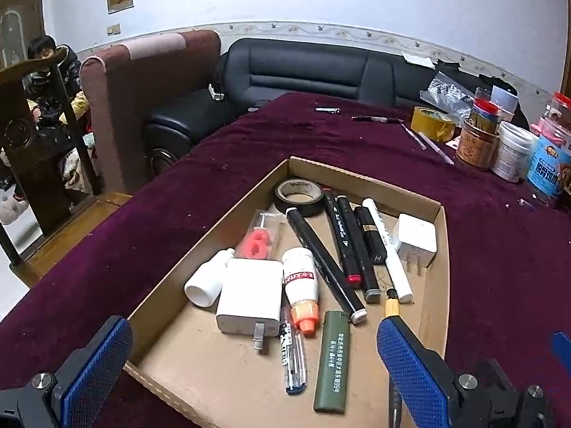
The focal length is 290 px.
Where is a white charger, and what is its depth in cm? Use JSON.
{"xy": [250, 302], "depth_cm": 20.6}
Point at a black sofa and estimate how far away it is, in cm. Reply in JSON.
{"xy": [297, 68], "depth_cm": 136.6}
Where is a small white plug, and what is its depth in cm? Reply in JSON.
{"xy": [416, 239], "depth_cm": 25.9}
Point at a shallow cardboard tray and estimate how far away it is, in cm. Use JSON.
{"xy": [442, 266], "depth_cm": 22.6}
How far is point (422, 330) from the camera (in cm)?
20.3
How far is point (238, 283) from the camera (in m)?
0.219
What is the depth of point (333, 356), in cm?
18.4
